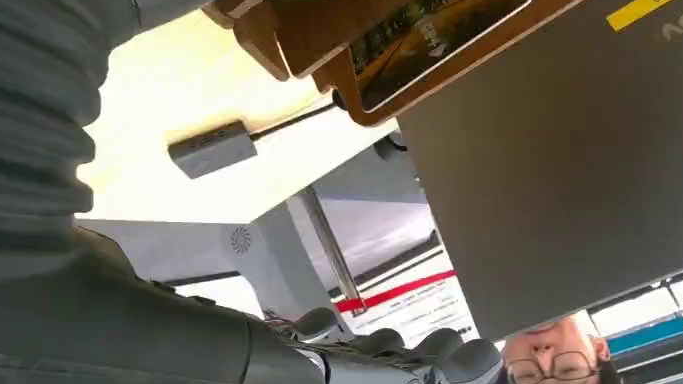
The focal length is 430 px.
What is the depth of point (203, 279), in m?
3.520
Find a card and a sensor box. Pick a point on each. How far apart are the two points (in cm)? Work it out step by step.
Card: pixel (432, 31), depth ≈ 13.4 cm
Sensor box: pixel (211, 149), depth ≈ 39.1 cm
Difference in the image plane ≈ 17.4 cm
Depth difference = 39.1 - 13.4 = 25.7 cm
Total distance = √(difference in the image plane² + depth difference²) = √(17.4² + 25.7²) = 31.0 cm
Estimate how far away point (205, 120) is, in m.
0.368
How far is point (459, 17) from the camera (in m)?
0.131
